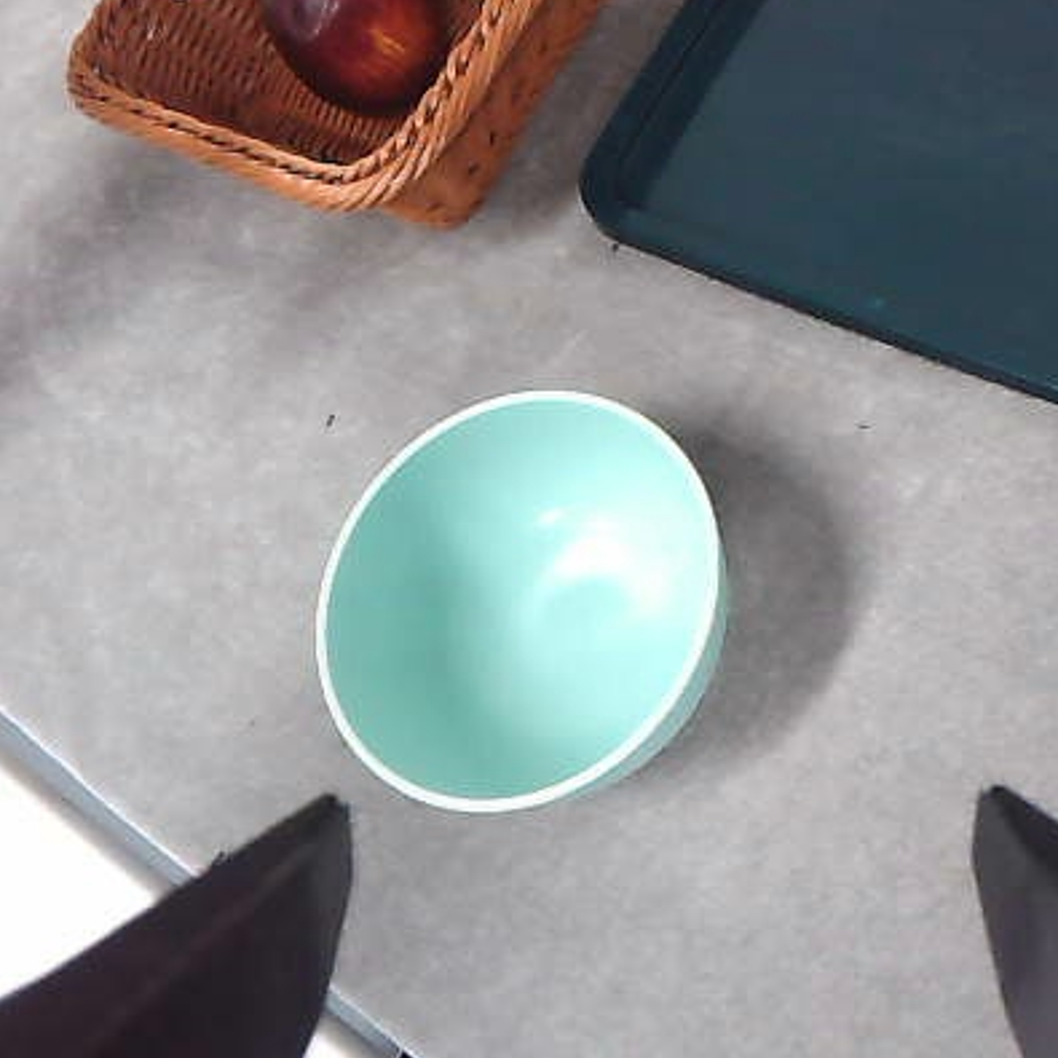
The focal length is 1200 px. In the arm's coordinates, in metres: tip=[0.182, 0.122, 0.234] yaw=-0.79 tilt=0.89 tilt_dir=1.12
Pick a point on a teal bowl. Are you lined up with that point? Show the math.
Teal bowl: pixel (526, 598)
Where the gripper would land if lowered vertically: (978, 1008)
Error right in the image ≈ -0.123 m
Error up in the image ≈ 0.120 m
Image right, in the arm's axes = (cos(yaw), sin(yaw)) = (cos(-0.79), sin(-0.79)) = (0.704, -0.710)
Image up, in the arm's axes = (-sin(yaw), cos(yaw)) = (0.710, 0.704)
Move = error right × image right + error up × image up = -0.123 × (0.704, -0.710) + 0.120 × (0.710, 0.704) = (-0.001, 0.172) m
Goal = tip + move = (0.182, 0.122) + (-0.001, 0.172) = (0.181, 0.294) m
Length of the move = √((-0.001)² + 0.172²) = 0.172 m
Lined up (within 0.02 m)? 0.172 ≥ 0.02, so no
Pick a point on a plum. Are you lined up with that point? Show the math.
Plum: pixel (352, 14)
Where the gripper would land if lowered vertically: (978, 1008)
Error right in the image ≈ -0.170 m
Error up in the image ≈ 0.324 m
Image right, in the arm's axes = (cos(yaw), sin(yaw)) = (cos(-0.79), sin(-0.79)) = (0.704, -0.710)
Image up, in the arm's axes = (-sin(yaw), cos(yaw)) = (0.710, 0.704)
Move = error right × image right + error up × image up = -0.170 × (0.704, -0.710) + 0.324 × (0.710, 0.704) = (0.110, 0.349) m
Goal = tip + move = (0.182, 0.122) + (0.110, 0.349) = (0.292, 0.471) m
Length of the move = √(0.110² + 0.349²) = 0.366 m
Lined up (within 0.02 m)? 0.366 ≥ 0.02, so no
